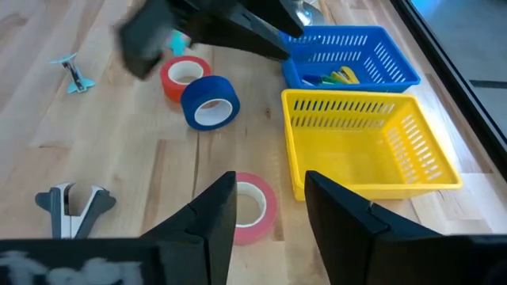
Sideways and up-down adjustment to point the claw at the red tape roll at pixel (184, 66)? About 98 millimeters to the left and 30 millimeters up.
Sideways and up-down adjustment to point the claw at the blue roll at pixel (210, 90)? About 53 millimeters to the left and 13 millimeters up.
In this image, how far are the gripper's fingertips from the yellow tray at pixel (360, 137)? It measures 240 millimeters.
